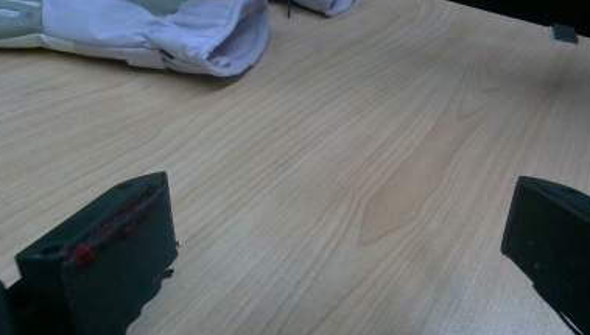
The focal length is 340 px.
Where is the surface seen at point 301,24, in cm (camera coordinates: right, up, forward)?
(0.6, 13.9, 33.0)

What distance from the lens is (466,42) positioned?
0.31 metres

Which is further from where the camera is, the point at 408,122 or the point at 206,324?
the point at 408,122

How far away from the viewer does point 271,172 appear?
178mm

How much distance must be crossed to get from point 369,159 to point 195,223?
3.85 inches

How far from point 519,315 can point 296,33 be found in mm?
274

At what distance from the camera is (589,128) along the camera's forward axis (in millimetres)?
218

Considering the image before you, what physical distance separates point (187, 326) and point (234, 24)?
188 millimetres

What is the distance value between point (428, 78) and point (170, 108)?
19.0 centimetres

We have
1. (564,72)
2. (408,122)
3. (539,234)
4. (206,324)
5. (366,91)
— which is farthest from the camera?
(564,72)

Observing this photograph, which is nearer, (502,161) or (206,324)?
(206,324)

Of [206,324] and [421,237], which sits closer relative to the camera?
[206,324]

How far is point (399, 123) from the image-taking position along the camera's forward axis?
0.21 meters

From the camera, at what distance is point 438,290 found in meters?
0.13

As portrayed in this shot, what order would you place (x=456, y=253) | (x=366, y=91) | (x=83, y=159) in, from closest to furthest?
(x=456, y=253), (x=83, y=159), (x=366, y=91)

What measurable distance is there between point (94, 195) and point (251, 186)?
0.07 m

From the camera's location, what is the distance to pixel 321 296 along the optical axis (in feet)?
0.42

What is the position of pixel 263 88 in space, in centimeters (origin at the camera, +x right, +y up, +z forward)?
(-2.2, 5.6, 24.0)

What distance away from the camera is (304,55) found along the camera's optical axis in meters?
0.28

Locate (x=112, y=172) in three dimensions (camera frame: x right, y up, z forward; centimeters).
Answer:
(-9.2, -0.2, 17.3)

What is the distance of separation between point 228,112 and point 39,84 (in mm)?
131

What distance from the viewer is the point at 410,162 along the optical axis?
0.614ft

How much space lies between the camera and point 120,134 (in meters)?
0.20
